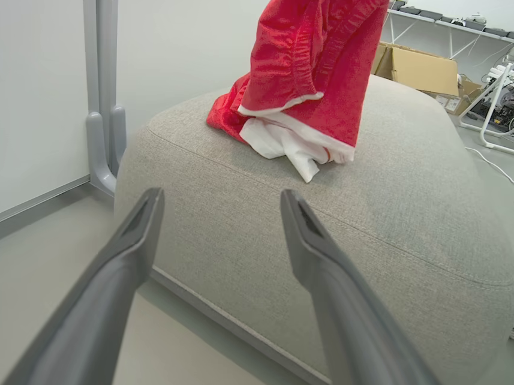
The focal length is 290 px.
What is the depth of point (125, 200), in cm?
46.2
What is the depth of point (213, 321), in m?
0.54
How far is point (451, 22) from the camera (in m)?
2.58
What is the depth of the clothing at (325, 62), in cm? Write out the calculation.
Real size ≈ 12.9 cm
Opposite edges: (257, 26), (367, 85)
Size in pixels = √((367 - 257)² + (85 - 26)²) = 125 px
Depth = focal length × real size / size in pixels = 290 × 12.9 / 125 = 29.9 cm
